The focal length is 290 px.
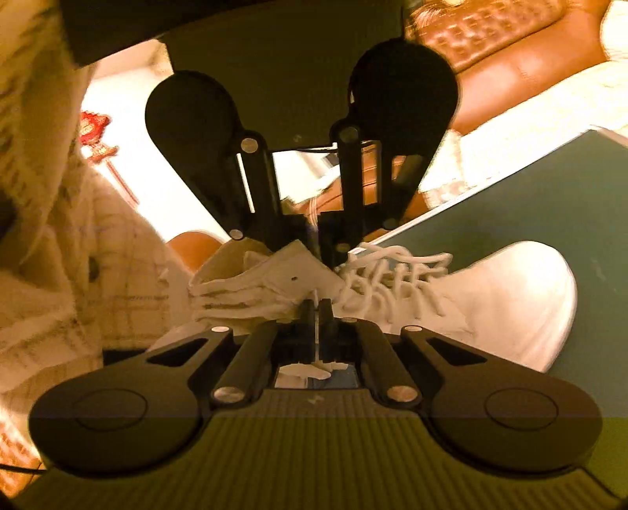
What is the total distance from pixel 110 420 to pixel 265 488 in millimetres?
31

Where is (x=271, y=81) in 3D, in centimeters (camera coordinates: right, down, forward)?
(-1.1, -3.8, 6.1)

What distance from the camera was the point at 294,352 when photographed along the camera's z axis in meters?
0.091

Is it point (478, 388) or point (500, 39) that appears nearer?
point (478, 388)

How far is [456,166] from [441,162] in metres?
0.062

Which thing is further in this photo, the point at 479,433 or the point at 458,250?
the point at 458,250

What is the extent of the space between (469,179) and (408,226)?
340mm

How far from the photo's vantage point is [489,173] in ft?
2.208

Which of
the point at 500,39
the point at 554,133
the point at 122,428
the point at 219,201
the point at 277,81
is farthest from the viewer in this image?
the point at 500,39

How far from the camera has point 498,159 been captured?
2.261 feet

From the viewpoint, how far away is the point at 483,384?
0.168 feet

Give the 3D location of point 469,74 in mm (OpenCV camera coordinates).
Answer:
(682, -747, 1005)

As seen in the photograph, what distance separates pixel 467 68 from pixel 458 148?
484 millimetres

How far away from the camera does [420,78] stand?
0.055 m

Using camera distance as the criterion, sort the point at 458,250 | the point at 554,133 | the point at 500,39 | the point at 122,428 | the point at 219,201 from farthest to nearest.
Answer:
the point at 500,39
the point at 554,133
the point at 458,250
the point at 219,201
the point at 122,428

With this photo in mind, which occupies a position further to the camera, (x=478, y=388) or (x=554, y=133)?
(x=554, y=133)

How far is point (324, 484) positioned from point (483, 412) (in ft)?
0.112

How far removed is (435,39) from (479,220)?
3.934 ft

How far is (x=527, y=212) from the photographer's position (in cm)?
32.2

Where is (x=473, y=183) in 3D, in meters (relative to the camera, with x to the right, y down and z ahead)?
(0.440, -0.164, 0.718)

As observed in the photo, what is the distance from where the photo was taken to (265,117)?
2.66 inches

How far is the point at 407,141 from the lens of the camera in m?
0.068

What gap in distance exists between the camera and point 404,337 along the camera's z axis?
83 millimetres
